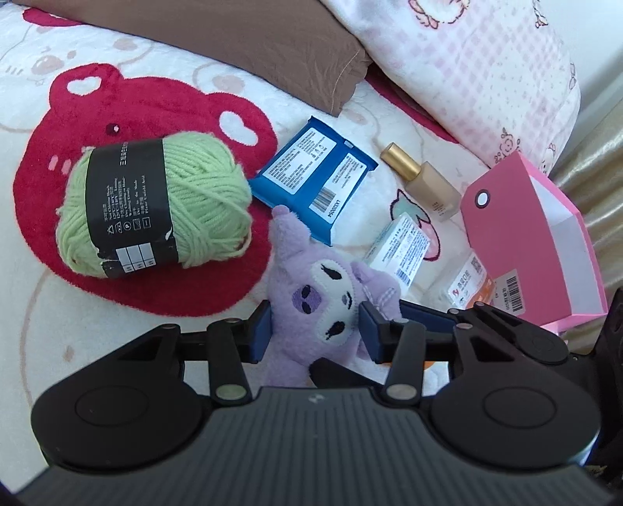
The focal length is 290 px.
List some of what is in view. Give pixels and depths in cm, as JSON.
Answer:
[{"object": "black label", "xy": [156, 206], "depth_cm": 12.2}, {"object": "pink cardboard box", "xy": [518, 241], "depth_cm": 26.1}, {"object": "gingham bow", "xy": [388, 297], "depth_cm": 17.6}, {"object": "blue wipes packet", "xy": [315, 175], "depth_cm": 24.0}]

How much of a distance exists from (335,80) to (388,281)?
0.244 meters

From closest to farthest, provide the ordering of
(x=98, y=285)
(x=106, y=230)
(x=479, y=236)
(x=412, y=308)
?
(x=106, y=230) < (x=98, y=285) < (x=412, y=308) < (x=479, y=236)

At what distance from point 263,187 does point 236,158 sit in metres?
0.044

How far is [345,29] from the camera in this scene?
0.878 ft

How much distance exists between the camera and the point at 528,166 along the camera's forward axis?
0.293m

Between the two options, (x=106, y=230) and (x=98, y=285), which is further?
(x=98, y=285)

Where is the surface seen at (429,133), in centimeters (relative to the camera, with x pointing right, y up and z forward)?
(17.0, 15.7, 38.6)

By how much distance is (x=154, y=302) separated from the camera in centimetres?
15.6

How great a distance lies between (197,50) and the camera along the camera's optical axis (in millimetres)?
250

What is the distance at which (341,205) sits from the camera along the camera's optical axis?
0.768 feet

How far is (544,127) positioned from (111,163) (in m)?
0.677

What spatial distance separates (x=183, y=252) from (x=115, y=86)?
20.0cm

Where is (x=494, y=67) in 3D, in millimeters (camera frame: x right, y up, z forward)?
(287, 275, 334)

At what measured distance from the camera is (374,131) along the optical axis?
1.084 ft

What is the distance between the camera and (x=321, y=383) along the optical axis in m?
0.129

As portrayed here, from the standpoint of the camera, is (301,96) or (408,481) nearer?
(408,481)

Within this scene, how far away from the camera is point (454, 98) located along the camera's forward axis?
0.349 meters
